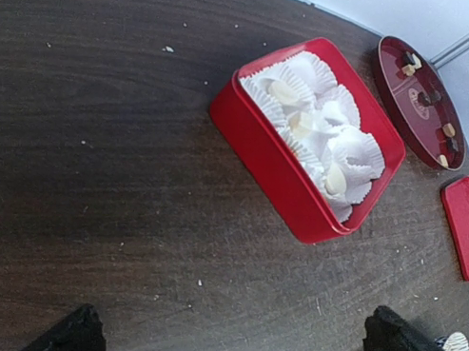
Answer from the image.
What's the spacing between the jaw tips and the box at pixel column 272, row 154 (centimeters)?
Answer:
20.0 cm
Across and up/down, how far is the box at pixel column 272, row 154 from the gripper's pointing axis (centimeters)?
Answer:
3.3 cm right, 2.2 cm down
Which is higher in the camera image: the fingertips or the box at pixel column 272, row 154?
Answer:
the box at pixel column 272, row 154
